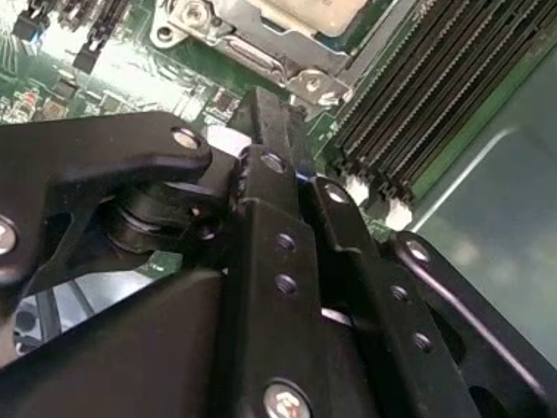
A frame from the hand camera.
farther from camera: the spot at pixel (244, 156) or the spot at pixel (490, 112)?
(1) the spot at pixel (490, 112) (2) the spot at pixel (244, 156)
1
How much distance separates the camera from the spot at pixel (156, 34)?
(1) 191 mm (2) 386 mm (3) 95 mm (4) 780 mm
1
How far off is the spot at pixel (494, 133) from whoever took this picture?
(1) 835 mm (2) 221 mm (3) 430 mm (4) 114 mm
2
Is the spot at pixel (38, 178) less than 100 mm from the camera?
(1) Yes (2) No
1
